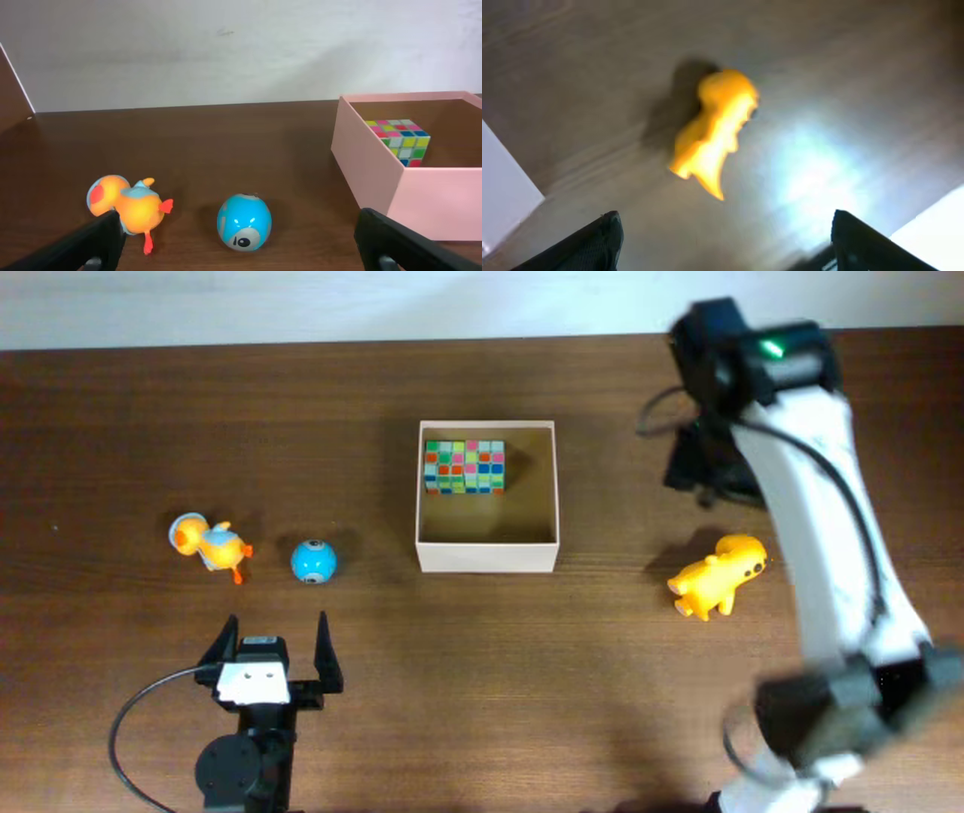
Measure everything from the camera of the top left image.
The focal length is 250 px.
- sensor-to-ball seen at (244,221) distance (metres): 0.241
- the ball seen at (244,221) real width (metres): 0.057
